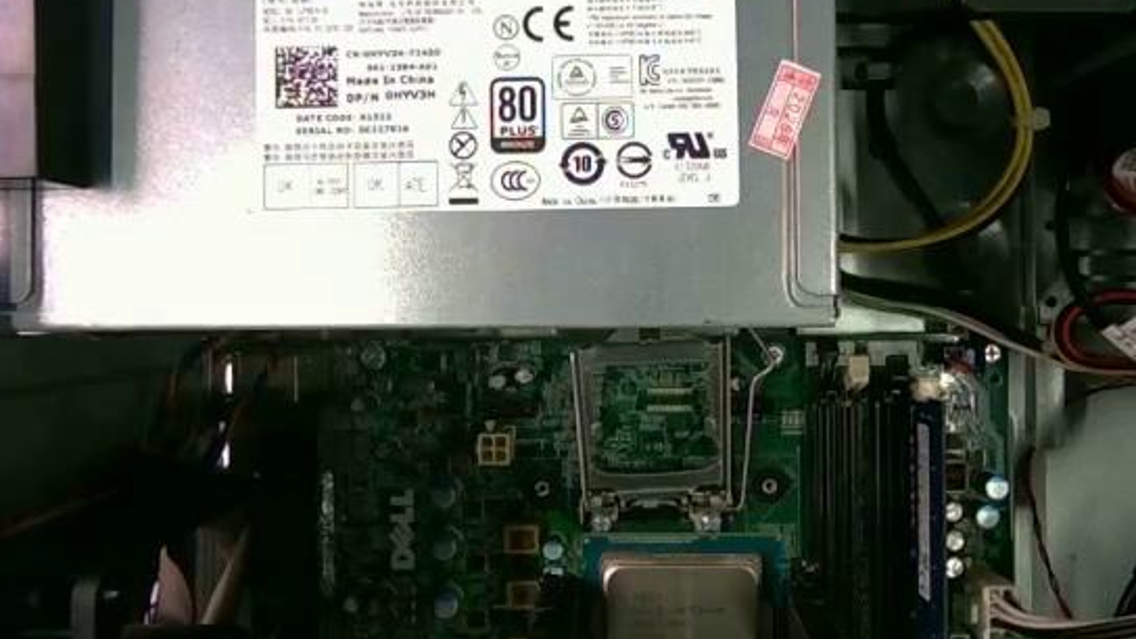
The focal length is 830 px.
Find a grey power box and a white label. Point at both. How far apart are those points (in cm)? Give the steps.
Grey power box: pixel (441, 84), depth ≈ 13.3 cm
White label: pixel (548, 76), depth ≈ 13.3 cm
Gap across the image ≈ 1.7 cm
Depth gap = 13.3 - 13.3 = 0.0 cm
Distance = √(gap across the image² + depth gap²) = √(1.7² + 0.0²) = 1.7 cm
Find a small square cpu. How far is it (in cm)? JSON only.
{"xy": [683, 608], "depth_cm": 15.2}
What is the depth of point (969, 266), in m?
0.284
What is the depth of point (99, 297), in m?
0.132
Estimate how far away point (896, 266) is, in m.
0.283
